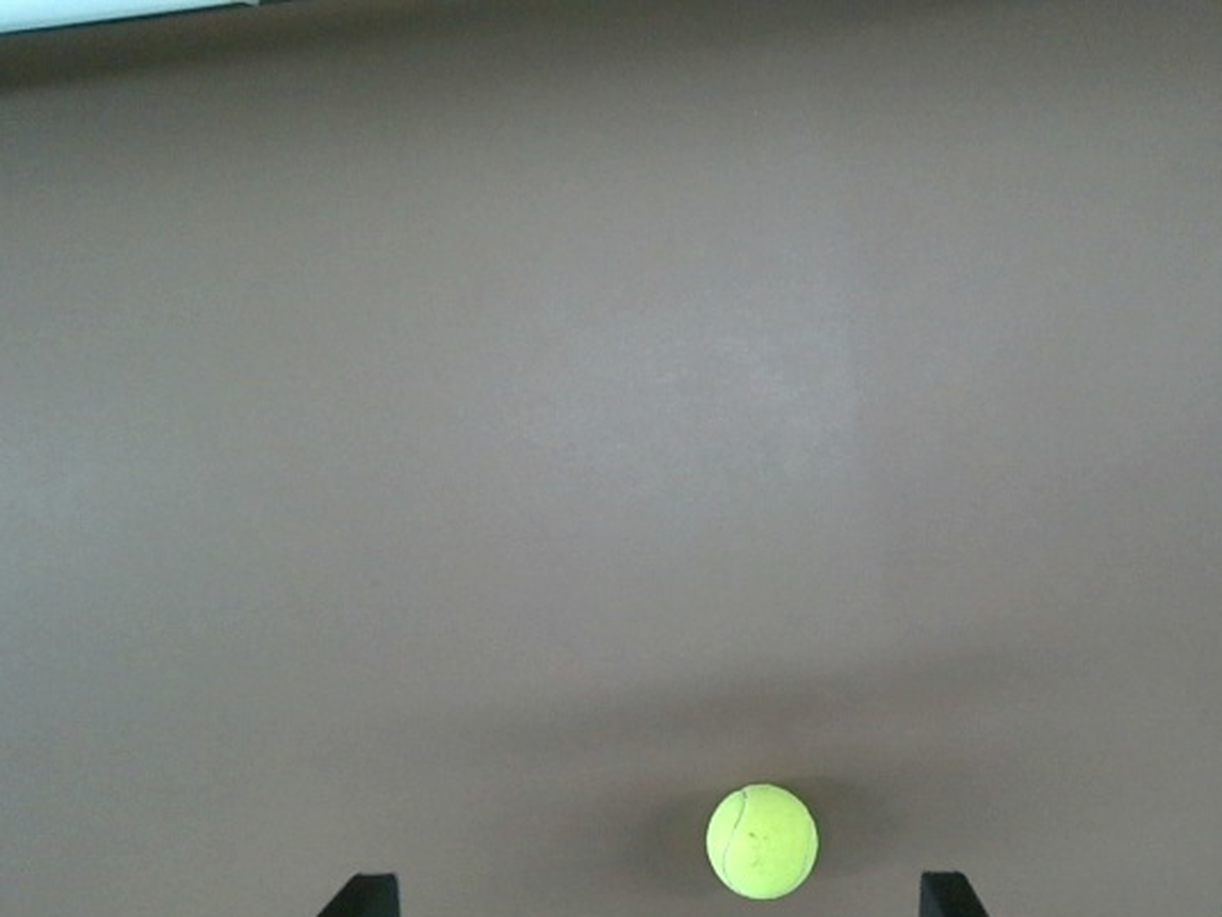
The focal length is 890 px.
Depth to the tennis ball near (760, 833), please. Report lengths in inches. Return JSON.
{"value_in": 20}
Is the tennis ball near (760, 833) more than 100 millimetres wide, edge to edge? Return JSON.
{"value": false}
